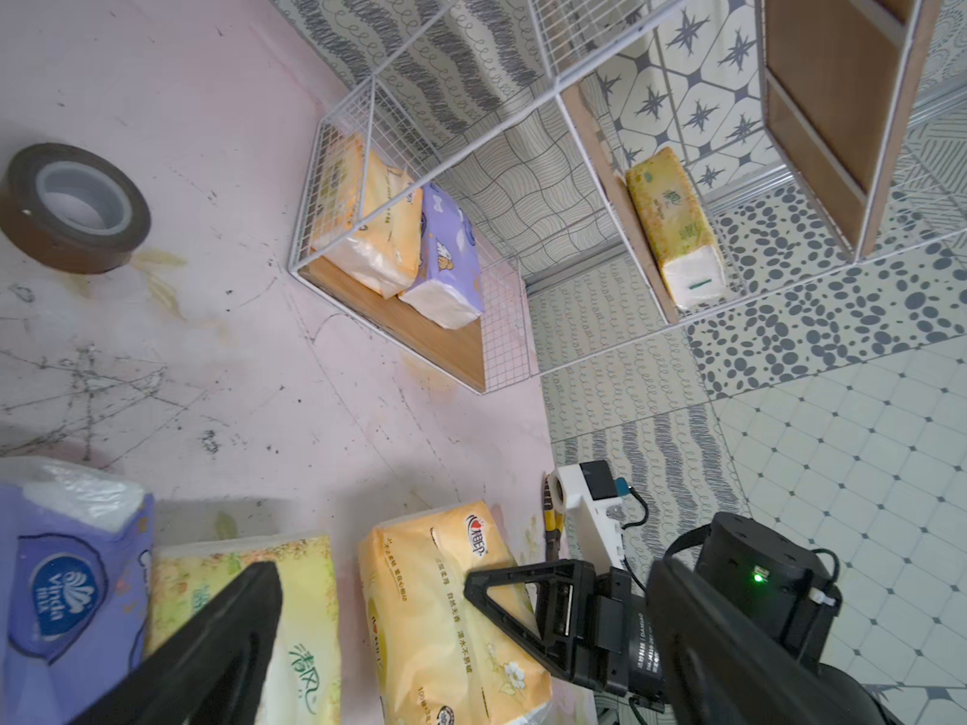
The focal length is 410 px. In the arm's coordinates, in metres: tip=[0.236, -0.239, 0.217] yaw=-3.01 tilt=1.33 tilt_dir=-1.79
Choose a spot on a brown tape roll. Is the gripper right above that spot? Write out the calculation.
Brown tape roll: at (70, 207)
Where the gripper would land: (152, 633)
Error right in the picture ≈ -0.107 m
Error up in the picture ≈ 0.168 m
Picture right, in the arm's axes = (cos(yaw), sin(yaw)) = (cos(-3.01), sin(-3.01)) = (-0.991, -0.131)
Picture up, in the arm's axes = (-sin(yaw), cos(yaw)) = (0.131, -0.991)
Move = error right × picture right + error up × picture up = -0.107 × (-0.991, -0.131) + 0.168 × (0.131, -0.991) = (0.128, -0.152) m
New position = tip + move = (0.236, -0.239) + (0.128, -0.152) = (0.364, -0.391) m
Distance to move = √(0.128² + (-0.152)²) = 0.199 m
Lined up (within 0.02 m)? 0.199 ≥ 0.02, so no
